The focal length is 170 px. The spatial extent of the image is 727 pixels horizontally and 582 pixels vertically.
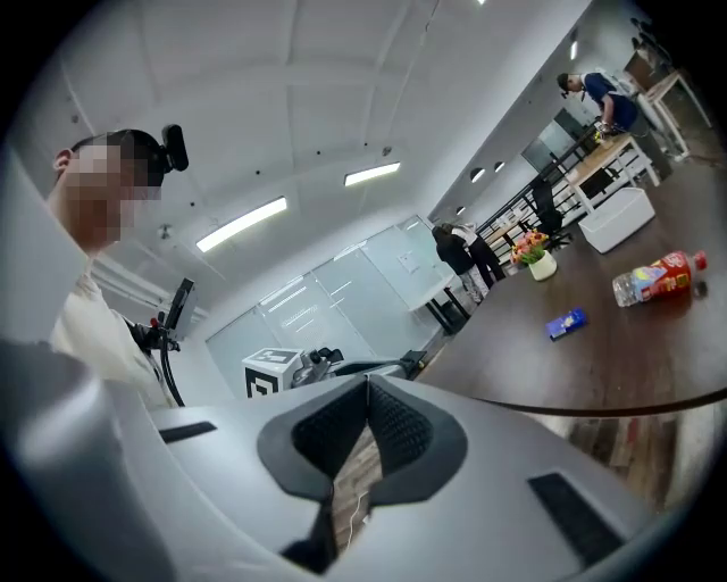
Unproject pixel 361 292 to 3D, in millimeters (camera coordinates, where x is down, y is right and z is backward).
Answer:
(7, -95, -3150)

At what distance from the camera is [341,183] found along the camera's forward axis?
319.7 centimetres

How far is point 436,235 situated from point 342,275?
5.924ft

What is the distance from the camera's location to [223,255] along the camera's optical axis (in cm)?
258.2

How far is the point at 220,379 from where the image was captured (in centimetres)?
213.4

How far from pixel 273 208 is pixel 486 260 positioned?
3.19 meters

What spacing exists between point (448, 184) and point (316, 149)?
291.8 cm

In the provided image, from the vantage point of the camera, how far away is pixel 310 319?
2.81m

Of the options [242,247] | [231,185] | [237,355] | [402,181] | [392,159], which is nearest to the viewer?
[231,185]

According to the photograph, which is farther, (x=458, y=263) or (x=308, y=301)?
(x=308, y=301)

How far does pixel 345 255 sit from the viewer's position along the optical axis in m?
3.36

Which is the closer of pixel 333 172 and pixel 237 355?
pixel 237 355

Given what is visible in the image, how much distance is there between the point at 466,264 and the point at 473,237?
46.0 centimetres

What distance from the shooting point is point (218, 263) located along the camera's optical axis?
2616 millimetres

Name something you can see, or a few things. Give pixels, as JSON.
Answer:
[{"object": "bottle", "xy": [658, 279]}, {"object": "packet", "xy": [567, 324]}]

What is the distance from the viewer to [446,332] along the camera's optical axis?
2787 millimetres

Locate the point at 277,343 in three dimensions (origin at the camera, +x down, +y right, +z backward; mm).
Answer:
(848, -1468, -2583)

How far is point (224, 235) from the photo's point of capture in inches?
66.34
